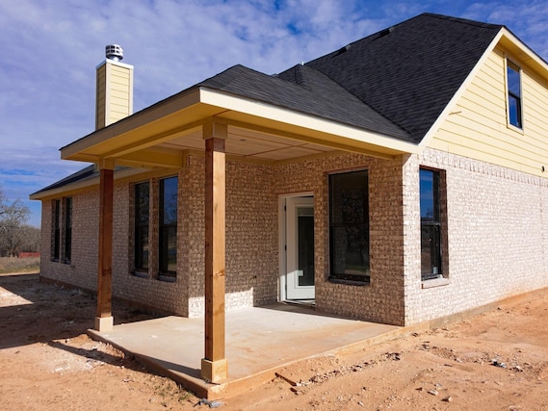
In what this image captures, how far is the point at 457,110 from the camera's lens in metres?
8.25

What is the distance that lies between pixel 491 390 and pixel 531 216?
296 inches

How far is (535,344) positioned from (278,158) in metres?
5.31

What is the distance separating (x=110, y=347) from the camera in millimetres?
6200

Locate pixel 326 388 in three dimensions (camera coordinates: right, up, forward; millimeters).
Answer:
(545, -1922, 4602)

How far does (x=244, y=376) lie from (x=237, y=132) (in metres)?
3.31

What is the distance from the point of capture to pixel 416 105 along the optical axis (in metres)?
8.12

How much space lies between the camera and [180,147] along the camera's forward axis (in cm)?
766

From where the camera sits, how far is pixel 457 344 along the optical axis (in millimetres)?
6446

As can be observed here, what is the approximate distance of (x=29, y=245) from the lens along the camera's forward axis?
36047mm

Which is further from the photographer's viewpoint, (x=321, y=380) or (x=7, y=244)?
(x=7, y=244)

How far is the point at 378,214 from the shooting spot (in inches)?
291

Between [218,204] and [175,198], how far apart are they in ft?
13.7

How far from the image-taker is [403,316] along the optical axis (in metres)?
6.91

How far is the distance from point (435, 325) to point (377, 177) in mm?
2722

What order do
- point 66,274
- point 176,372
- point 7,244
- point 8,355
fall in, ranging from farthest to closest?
point 7,244 > point 66,274 > point 8,355 > point 176,372

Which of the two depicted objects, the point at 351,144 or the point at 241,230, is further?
the point at 241,230

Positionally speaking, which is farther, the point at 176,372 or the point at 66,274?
the point at 66,274

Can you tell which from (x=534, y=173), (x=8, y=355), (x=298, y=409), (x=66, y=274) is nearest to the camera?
(x=298, y=409)

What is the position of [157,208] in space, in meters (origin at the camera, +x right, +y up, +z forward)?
(-2.44, -0.06, 9.06)

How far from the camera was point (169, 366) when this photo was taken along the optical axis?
16.7 ft

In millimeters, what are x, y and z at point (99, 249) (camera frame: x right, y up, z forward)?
(-2886, -733, 7151)

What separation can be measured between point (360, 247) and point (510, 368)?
9.94 ft
